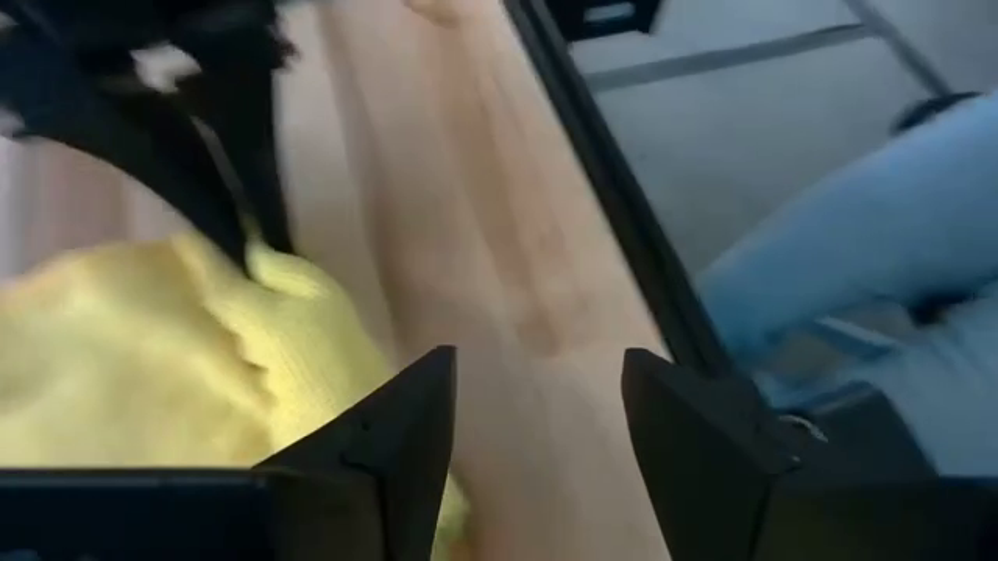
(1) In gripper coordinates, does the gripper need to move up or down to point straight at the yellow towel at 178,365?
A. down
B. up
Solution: A
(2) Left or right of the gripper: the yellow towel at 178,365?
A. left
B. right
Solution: A
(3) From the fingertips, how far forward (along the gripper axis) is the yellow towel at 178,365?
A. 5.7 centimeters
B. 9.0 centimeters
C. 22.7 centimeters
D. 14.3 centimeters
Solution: A
